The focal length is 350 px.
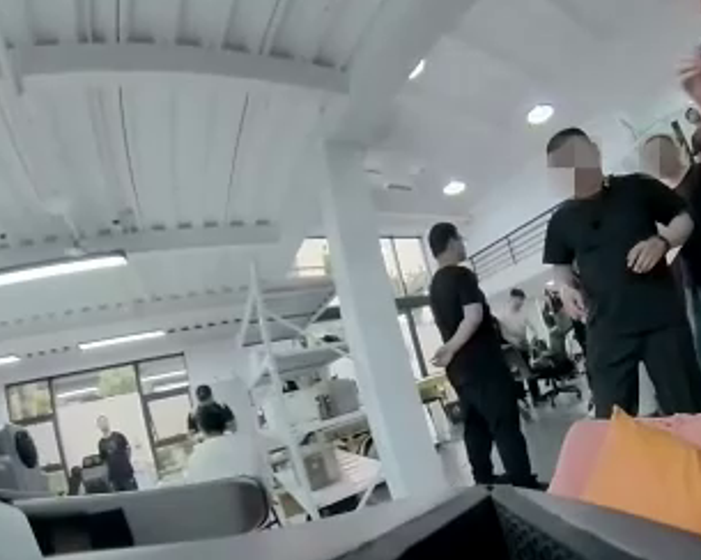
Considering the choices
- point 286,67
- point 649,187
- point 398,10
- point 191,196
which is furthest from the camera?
point 191,196

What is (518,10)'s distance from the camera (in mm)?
3879

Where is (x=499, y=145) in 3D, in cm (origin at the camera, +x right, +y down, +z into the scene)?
(280.4, -281.2, 641.0)

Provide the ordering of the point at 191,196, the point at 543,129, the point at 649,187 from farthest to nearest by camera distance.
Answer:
the point at 543,129 > the point at 191,196 > the point at 649,187

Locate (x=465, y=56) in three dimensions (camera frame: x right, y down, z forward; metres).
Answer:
(1.454, -3.452, 4.703)

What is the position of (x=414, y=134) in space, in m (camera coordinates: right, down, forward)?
(1.023, -2.663, 6.166)

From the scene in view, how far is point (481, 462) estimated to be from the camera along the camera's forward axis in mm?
1740

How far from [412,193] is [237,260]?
4.237 meters

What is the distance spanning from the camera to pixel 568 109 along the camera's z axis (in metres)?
5.323

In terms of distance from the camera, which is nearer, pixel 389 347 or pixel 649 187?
pixel 649 187

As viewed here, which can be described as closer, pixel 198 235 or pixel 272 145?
pixel 272 145

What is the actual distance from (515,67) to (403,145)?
243.6cm

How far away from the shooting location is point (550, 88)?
16.701 feet

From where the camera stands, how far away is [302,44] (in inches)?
69.30

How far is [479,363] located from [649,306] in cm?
96.2

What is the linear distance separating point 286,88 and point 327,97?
0.231 m

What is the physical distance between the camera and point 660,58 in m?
3.716

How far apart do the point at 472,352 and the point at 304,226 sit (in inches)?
76.79

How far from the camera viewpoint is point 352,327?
6.265 ft

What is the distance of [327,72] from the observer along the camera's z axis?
6.169 feet

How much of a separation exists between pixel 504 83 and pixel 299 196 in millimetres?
4464

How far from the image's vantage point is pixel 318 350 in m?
2.049

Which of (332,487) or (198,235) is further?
(198,235)
